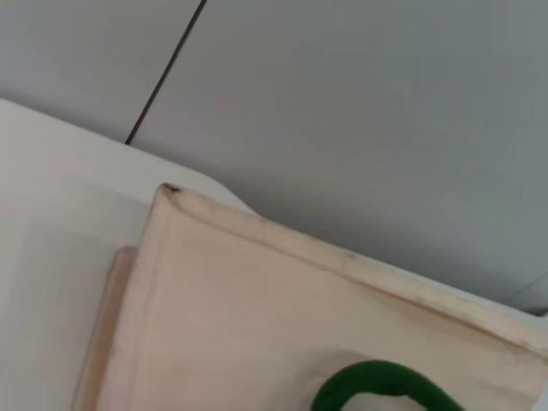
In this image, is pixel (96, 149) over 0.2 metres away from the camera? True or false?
true
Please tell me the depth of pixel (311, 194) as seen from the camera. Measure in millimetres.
441 millimetres
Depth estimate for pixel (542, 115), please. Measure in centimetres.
35.6 centimetres
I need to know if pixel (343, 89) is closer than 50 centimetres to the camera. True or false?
true
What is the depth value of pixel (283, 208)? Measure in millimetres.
452 millimetres
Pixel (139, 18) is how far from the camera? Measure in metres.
0.338 metres
